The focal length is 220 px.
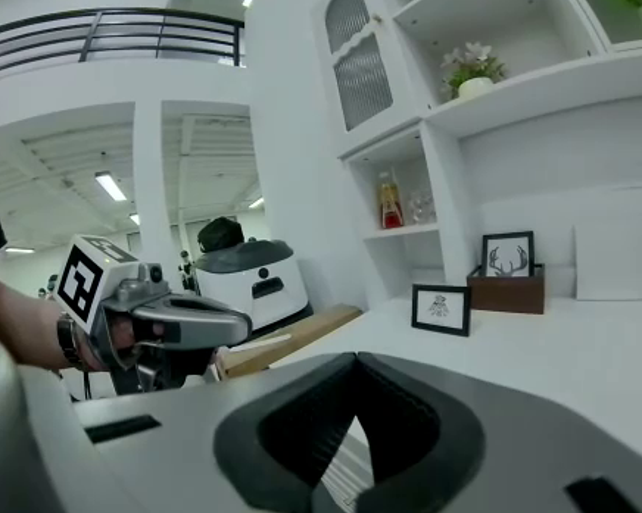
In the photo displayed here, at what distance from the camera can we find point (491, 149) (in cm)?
48.8

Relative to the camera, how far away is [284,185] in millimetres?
1495

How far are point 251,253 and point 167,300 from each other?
91.2 centimetres

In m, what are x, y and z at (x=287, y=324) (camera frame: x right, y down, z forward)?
(-0.177, 0.351, 1.149)

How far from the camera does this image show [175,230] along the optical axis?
3.679 meters

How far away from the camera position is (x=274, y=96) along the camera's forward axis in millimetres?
1417

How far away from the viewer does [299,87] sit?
115.3 cm

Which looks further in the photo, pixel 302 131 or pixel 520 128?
pixel 302 131

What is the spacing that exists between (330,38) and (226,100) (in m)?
1.600

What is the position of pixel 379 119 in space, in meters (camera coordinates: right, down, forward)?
(0.140, -0.352, 0.497)

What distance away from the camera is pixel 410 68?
40.4cm

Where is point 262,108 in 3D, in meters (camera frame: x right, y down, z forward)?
(-0.515, -1.204, 1.620)

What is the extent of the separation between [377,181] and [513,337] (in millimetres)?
602

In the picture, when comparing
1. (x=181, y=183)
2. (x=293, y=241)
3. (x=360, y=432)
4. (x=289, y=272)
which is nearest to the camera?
(x=360, y=432)

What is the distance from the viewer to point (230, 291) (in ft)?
3.394

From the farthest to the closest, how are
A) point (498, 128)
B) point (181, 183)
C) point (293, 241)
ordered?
point (181, 183) > point (293, 241) > point (498, 128)

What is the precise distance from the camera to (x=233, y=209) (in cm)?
413.7

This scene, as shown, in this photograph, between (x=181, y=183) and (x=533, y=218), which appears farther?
(x=181, y=183)

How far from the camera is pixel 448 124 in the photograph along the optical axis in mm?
445

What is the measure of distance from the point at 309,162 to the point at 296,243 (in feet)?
1.780

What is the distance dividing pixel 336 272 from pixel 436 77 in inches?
38.14

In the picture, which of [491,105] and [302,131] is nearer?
[491,105]

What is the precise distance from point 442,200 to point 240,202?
4109 millimetres
